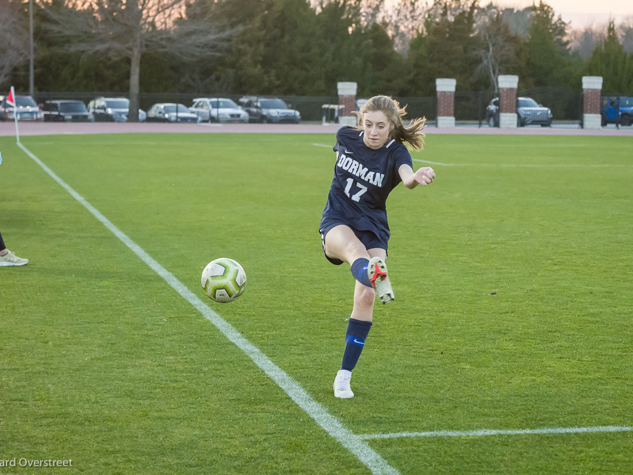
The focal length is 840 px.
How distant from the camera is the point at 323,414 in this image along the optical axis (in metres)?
4.69

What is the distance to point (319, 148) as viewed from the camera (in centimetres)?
2999

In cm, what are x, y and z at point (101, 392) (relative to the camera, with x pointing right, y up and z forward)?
(-128, -92, 503)

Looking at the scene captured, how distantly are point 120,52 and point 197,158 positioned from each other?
38.2 metres

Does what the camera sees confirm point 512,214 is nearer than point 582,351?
No

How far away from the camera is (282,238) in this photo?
10.8 meters

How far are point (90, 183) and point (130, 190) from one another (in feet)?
5.18

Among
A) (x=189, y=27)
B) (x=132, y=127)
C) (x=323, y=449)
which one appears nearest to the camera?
(x=323, y=449)

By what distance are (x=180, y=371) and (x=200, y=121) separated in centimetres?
5089

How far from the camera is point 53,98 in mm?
59259

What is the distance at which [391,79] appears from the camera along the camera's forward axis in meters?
72.0

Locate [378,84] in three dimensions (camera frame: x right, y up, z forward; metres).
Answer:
(5.32, 13.08, 71.81)

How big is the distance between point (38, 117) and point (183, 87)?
17353 millimetres

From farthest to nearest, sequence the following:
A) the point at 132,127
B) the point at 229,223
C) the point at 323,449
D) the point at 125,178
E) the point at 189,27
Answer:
the point at 189,27 → the point at 132,127 → the point at 125,178 → the point at 229,223 → the point at 323,449

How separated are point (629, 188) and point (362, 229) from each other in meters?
13.0

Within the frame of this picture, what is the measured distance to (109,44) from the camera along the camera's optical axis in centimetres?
5692

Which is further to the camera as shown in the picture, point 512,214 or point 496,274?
point 512,214

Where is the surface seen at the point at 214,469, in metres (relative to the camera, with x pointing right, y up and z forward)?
(-0.48, -1.10, 3.99)

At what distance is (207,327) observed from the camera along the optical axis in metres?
6.55

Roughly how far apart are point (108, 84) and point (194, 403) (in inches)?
2524

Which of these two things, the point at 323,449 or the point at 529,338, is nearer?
the point at 323,449

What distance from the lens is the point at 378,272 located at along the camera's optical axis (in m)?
4.53

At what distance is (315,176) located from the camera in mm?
19205
